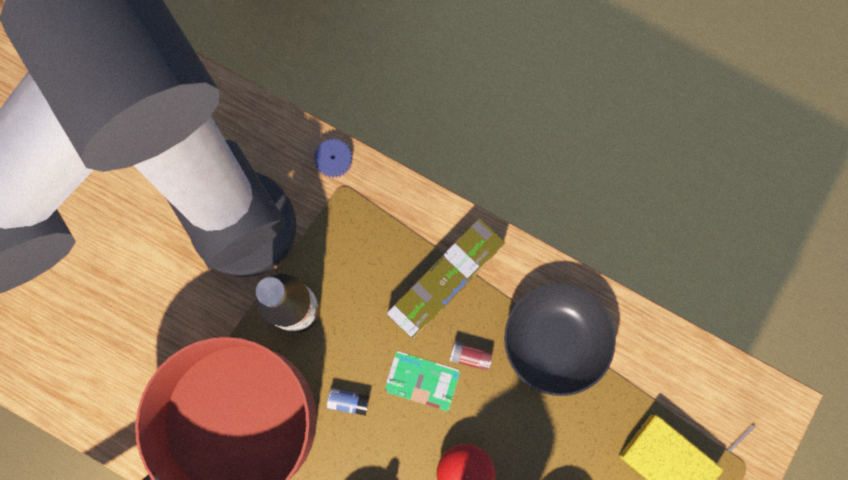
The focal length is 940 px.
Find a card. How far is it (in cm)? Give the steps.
Location: (422, 381)
Edge pixels: (390, 371), (453, 390)
Size in pixels = √((453 - 390)² + (390 - 371)²) = 66 px
Actual size ≈ 8.5 cm
Depth = focal length · actual size / size in pixels = 940 · 8.5 / 66 = 121.1 cm
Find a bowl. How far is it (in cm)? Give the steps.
Location: (560, 339)
Edge pixels: (504, 340), (615, 340)
Size in pixels = 615 - 504 = 111 px
Actual size ≈ 14.0 cm
Depth = focal length · actual size / size in pixels = 940 · 14.0 / 111 = 118.6 cm
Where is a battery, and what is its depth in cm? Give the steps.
Location: (348, 401)
Edge pixels: (328, 397), (367, 405)
Size in pixels = √((367 - 328)² + (405 - 397)²) = 40 px
Actual size ≈ 5.0 cm
Depth = focal length · actual size / size in pixels = 940 · 5.0 / 40 = 117.5 cm
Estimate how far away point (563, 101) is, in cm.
203.8
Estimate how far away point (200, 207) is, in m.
0.930
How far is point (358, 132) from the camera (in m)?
2.024
